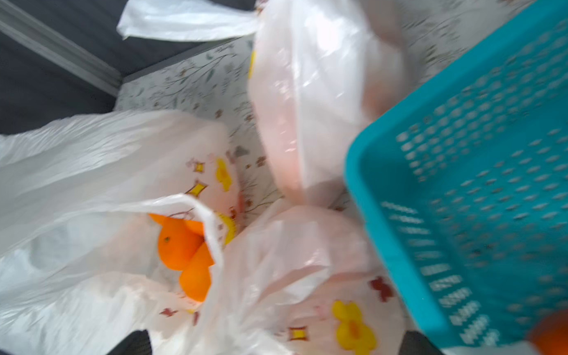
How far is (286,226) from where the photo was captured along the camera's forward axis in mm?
220

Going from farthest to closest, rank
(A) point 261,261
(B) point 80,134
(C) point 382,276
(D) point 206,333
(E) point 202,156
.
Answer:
(E) point 202,156 > (B) point 80,134 > (C) point 382,276 > (A) point 261,261 > (D) point 206,333

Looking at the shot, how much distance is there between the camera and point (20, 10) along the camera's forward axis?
59.8cm

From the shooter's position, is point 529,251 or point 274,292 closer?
point 274,292

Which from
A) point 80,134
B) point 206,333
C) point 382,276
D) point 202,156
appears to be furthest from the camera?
point 202,156

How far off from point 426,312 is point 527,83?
187mm

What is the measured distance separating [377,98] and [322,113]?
0.167ft

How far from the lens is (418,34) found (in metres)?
0.339

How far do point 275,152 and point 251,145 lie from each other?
152 mm

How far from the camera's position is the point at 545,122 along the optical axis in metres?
0.249

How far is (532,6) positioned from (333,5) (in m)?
0.129

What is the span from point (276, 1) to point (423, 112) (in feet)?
0.468

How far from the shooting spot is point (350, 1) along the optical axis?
0.214 metres

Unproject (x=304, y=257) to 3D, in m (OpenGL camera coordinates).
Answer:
(0.015, -0.057, -0.208)

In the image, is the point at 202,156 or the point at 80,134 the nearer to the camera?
the point at 80,134

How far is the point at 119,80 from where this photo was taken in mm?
775

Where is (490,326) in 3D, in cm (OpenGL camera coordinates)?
(16.6, -11.3, -22.1)

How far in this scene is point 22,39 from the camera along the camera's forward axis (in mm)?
621

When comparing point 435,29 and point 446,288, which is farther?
point 435,29

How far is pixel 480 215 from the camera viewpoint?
254 millimetres

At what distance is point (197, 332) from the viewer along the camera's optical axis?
18.3cm

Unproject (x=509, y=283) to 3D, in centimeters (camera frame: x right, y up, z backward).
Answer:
(18.7, -8.3, -23.0)

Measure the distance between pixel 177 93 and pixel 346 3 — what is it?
451 millimetres
